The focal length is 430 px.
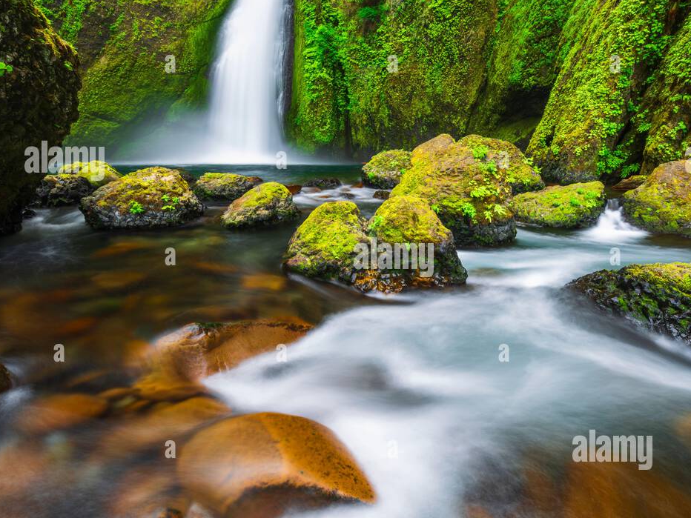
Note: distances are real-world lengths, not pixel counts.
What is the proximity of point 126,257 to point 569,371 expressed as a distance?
6548mm

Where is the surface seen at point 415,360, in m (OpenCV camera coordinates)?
(0.73, 1.05, 4.25)

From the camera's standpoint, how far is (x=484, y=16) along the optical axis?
1870 cm

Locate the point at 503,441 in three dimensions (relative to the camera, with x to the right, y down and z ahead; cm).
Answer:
(117, 135, 295)

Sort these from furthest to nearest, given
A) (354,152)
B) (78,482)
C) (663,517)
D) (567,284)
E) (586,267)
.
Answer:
(354,152)
(586,267)
(567,284)
(78,482)
(663,517)

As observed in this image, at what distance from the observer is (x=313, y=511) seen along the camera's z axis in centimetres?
222

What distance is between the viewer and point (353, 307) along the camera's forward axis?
5.22 m

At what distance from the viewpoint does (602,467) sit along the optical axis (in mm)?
2478

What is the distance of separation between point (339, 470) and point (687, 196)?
28.0 feet

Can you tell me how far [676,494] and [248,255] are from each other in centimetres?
631

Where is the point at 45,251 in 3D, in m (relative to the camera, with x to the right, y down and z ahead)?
(-4.75, -0.08, 7.50)

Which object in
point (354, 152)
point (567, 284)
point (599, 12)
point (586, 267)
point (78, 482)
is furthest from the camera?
point (354, 152)

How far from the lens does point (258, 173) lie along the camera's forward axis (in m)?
18.9

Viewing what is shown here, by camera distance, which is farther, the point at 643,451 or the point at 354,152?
the point at 354,152

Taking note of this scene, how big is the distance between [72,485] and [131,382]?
1.15m

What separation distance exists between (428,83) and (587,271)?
16.0 m

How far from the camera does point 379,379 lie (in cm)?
399

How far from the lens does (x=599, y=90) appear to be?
416 inches

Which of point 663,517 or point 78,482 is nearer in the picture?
point 663,517

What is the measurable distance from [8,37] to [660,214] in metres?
10.4

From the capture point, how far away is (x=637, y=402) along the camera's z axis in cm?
325

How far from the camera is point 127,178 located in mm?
9183
